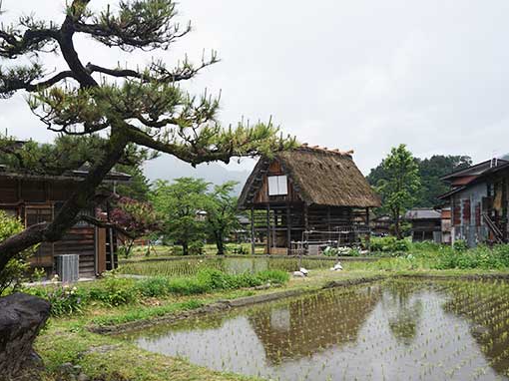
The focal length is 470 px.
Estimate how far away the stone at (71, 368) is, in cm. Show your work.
Opposite edges: (59, 367), (81, 369)
Actual size ≈ 27.6 cm
Apparent size = √((81 − 59)² + (369 − 367)²) = 22 px
Distance from the camera = focal length × actual size / apparent size = 470 × 27.6 / 22 = 589.6 cm
